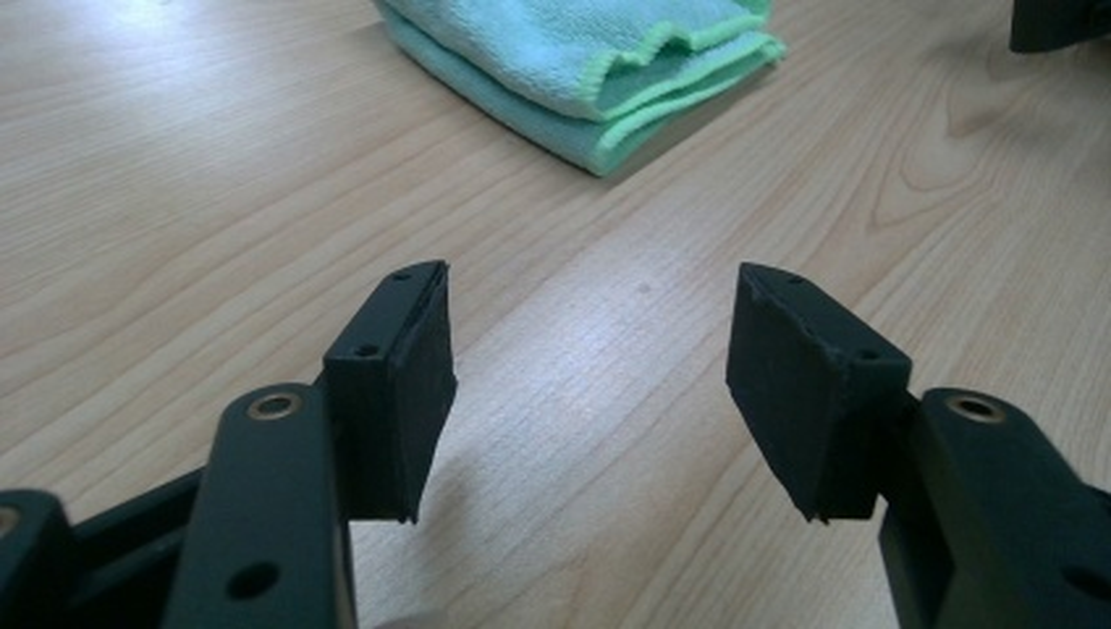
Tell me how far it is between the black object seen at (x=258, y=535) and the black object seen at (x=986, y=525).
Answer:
0.076m
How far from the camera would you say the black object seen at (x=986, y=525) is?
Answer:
0.060m
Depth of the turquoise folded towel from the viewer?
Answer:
0.166m
